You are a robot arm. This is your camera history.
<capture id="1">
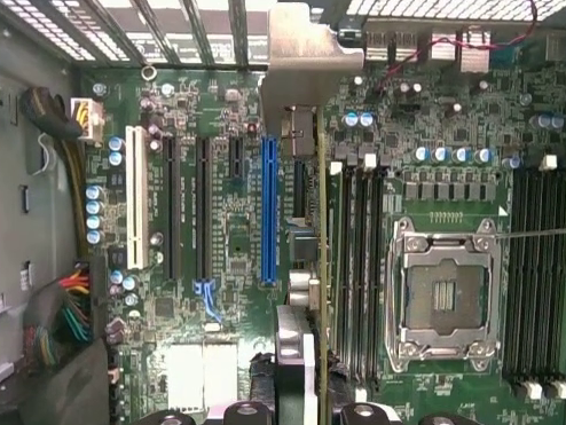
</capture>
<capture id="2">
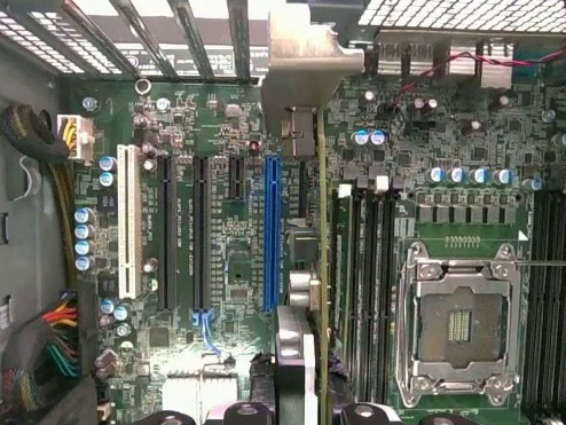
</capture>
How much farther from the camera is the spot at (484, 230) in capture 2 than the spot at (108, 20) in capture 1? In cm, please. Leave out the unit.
6.5

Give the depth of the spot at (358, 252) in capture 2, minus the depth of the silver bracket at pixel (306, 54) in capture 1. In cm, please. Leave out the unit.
14.3

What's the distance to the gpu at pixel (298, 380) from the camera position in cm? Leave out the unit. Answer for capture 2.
12.6

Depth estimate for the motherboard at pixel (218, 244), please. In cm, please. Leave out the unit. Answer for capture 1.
28.8

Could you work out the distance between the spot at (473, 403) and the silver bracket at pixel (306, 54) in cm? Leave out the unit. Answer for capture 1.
27.7

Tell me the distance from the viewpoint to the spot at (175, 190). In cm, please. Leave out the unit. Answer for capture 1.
28.5

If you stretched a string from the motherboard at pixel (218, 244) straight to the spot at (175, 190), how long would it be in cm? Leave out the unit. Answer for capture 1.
4.3

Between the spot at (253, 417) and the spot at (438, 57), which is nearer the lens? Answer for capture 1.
spot at (253, 417)

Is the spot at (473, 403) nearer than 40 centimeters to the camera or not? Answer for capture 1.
yes

